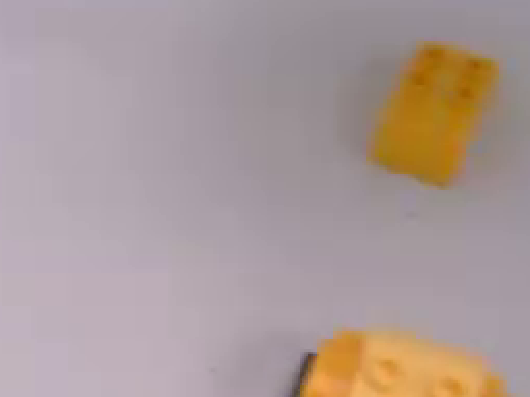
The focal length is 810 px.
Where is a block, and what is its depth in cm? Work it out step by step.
Location: (435, 108)
Endpoints: (409, 173), (459, 48)
Span in the image = sqrt((459 - 409)^2 + (173 - 48)^2) = 135 px
True span ≈ 5.2 cm
Distance = focal length * true span / span in the image = 810 * 5.2 / 135 = 31.2 cm
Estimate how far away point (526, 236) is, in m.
0.281
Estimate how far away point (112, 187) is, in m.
0.303
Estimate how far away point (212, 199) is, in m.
0.297
